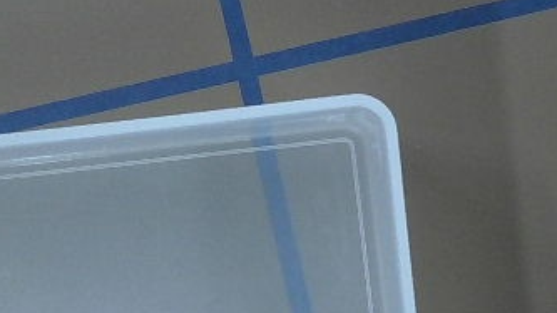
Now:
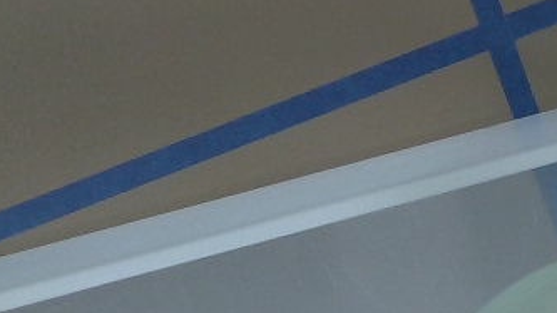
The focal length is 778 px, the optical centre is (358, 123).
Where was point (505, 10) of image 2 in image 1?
[255, 53]
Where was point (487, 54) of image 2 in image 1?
[237, 83]
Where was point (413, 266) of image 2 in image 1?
[159, 233]
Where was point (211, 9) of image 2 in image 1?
[41, 21]
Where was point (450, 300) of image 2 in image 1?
[184, 264]
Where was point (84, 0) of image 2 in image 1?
out of view
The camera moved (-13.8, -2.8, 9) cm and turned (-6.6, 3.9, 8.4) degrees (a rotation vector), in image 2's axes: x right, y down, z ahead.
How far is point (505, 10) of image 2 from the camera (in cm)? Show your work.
Match in image 1: (255, 53)
Lens distortion: small
Corrected for the turn = (255, 53) rotated by (6.6, -3.9, -8.4) degrees = (182, -19)
Parallax in x = 182 - 505 = -323 px
Pixels from centre = 182 - 358 = -176 px
Depth = (focal length × move right - pixels from centre × move ahead) / parallax = (778 × (-13.8) - (-176) × 9) / (-323) = (-10736.4 - (-1584)) / (-323) = -9152.4 / (-323) = 28.3 cm
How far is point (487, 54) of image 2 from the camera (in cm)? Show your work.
Match in image 1: (237, 83)
Lens distortion: small
Corrected for the turn = (237, 83) rotated by (6.6, -3.9, -8.4) degrees = (169, 14)
Parallax in x = 169 - 487 = -318 px
Pixels from centre = 169 - 358 = -189 px
Depth = (focal length × move right - pixels from centre × move ahead) / parallax = (778 × (-13.8) - (-189) × 9) / (-318) = (-10736.4 - (-1701)) / (-318) = -9035.4 / (-318) = 28.4 cm
